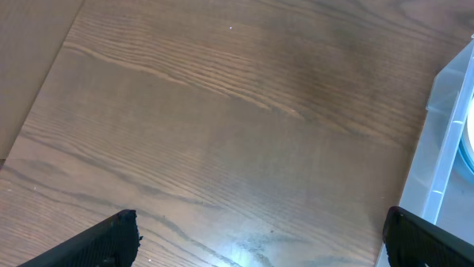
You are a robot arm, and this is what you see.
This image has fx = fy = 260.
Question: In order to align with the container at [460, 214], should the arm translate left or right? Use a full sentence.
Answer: To reach the container, the hand has to go right.

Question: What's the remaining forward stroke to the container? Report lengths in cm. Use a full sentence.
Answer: Ignoring sideways offset, the container is ahead of the fingertips along the gripper's pointing direction by 21.3 centimeters.

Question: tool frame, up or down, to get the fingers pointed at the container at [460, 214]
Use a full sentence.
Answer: To aim directly at the container at [460, 214], the end effector must shift, in its own frame, down.

